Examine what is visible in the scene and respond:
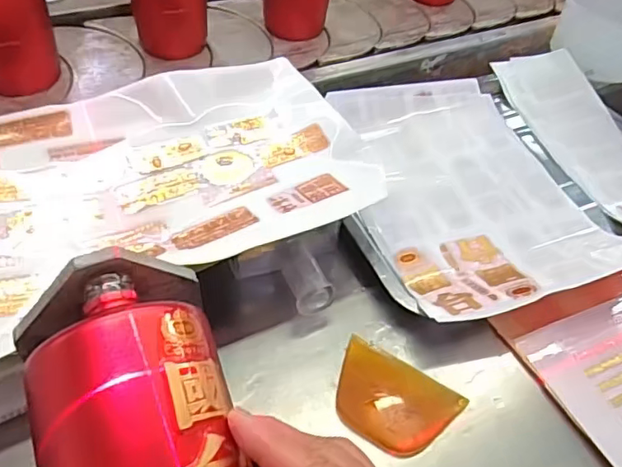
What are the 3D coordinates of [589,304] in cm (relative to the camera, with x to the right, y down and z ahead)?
(22.8, 5.6, 45.0)

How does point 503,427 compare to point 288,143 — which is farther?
point 288,143

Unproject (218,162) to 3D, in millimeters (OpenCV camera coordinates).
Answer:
(-78, -60, 453)

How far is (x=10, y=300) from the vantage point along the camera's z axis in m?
0.341

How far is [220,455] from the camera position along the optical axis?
23.3 cm

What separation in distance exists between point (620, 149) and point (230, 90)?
42.4 centimetres

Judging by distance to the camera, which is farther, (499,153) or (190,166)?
(499,153)

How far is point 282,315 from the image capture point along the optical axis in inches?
17.42

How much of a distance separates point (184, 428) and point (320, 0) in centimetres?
53.6

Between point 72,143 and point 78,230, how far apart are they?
9.6 cm

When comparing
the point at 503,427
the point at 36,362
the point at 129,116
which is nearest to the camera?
the point at 36,362

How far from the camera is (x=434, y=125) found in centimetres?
57.7

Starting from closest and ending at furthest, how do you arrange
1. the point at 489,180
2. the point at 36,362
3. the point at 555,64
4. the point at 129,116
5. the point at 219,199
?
the point at 36,362 < the point at 219,199 < the point at 129,116 < the point at 489,180 < the point at 555,64

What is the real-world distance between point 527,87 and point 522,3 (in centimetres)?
21.6

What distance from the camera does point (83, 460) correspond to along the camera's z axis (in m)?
0.228

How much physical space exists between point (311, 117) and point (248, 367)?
22.3cm

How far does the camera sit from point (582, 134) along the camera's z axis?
1.969ft

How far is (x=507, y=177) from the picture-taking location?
1.756ft

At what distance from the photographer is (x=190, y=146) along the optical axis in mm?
461

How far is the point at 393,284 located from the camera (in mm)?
425

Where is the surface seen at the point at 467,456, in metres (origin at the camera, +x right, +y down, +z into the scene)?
(0.099, 0.140, 0.359)

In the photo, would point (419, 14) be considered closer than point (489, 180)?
No

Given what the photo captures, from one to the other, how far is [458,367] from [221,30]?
0.469 meters
